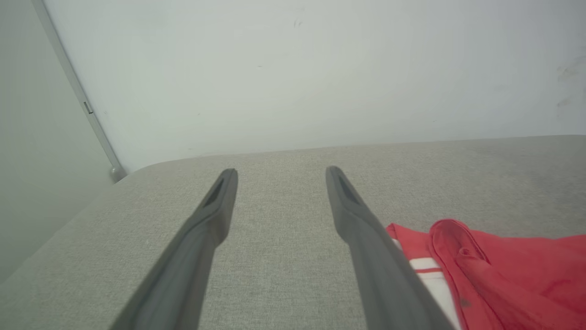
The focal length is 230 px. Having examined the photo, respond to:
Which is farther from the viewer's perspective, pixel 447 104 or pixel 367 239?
pixel 447 104

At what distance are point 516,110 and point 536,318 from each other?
2.454 ft

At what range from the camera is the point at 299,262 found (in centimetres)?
23.6

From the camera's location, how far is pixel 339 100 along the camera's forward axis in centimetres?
64.9

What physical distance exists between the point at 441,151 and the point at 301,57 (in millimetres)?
406

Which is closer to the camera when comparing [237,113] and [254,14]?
[254,14]

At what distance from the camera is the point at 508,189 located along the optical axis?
30.3 centimetres

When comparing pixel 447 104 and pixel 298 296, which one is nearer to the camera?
pixel 298 296

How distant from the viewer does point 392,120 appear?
666 mm

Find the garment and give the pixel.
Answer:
(504, 271)

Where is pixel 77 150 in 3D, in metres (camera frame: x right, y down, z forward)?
(-0.651, -0.015, 0.650)

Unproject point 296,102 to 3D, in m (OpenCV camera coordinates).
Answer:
(0.008, -0.157, 0.661)

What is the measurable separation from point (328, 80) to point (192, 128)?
44.9 cm

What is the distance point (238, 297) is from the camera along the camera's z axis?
0.210 metres

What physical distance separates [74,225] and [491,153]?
28.41 inches

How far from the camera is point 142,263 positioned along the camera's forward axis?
0.828 feet

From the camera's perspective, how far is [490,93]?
2.020 ft

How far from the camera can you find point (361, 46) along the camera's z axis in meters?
0.584
